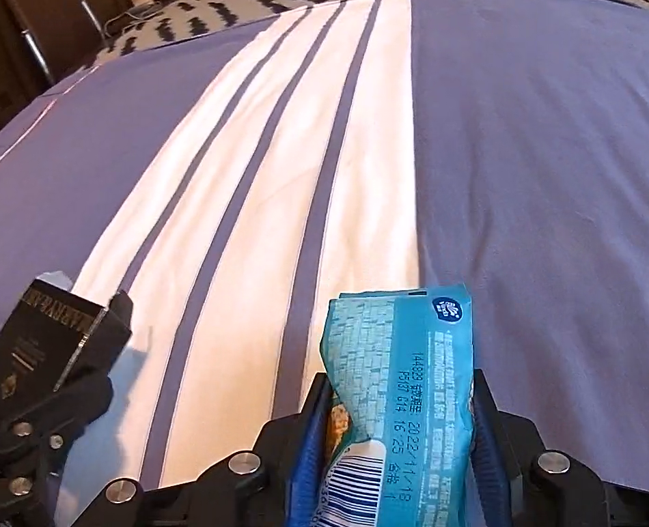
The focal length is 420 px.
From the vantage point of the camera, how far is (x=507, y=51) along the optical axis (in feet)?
1.033

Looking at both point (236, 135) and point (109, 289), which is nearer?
point (109, 289)

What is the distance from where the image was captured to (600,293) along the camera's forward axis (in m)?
0.139

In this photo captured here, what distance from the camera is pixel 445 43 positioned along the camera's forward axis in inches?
13.59

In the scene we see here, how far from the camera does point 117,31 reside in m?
1.297

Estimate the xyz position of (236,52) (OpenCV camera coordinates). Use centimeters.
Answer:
(-11.5, -25.4, 46.0)

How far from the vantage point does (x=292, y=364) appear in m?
0.153

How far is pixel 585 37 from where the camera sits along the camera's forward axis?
0.334 meters

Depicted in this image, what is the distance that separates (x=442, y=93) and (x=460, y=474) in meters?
0.259

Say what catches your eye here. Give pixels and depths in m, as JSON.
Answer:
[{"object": "crumpled blue snack wrapper", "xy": [395, 448], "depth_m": 0.085}, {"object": "purple bedspread", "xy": [633, 189], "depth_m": 0.174}]

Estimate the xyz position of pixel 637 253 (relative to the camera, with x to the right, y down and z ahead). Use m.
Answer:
(0.135, -0.006, 0.147)

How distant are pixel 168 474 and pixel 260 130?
232mm

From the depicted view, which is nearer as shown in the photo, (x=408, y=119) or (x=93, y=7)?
(x=408, y=119)

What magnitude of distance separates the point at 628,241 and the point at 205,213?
0.220m

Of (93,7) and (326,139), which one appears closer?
(326,139)

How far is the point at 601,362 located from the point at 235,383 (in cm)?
13.5

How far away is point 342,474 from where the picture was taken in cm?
8.4

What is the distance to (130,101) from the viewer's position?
437mm
